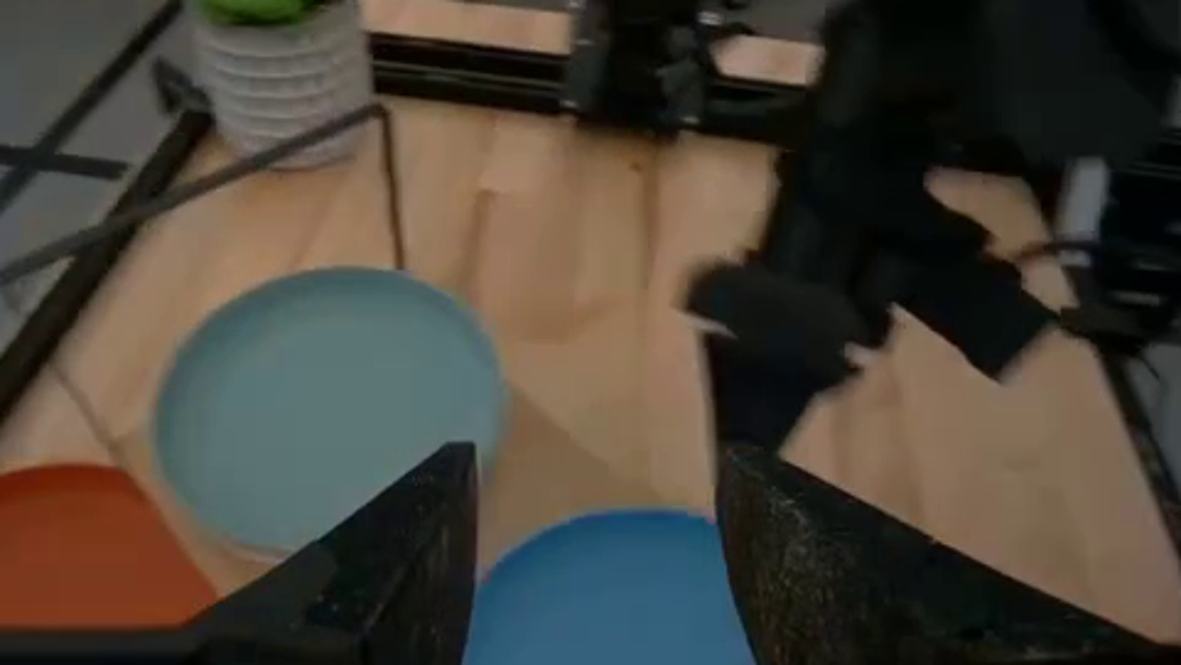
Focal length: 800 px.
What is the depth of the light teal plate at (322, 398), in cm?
41.5
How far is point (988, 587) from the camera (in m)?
0.07
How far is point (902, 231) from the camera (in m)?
0.30
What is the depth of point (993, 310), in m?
0.30
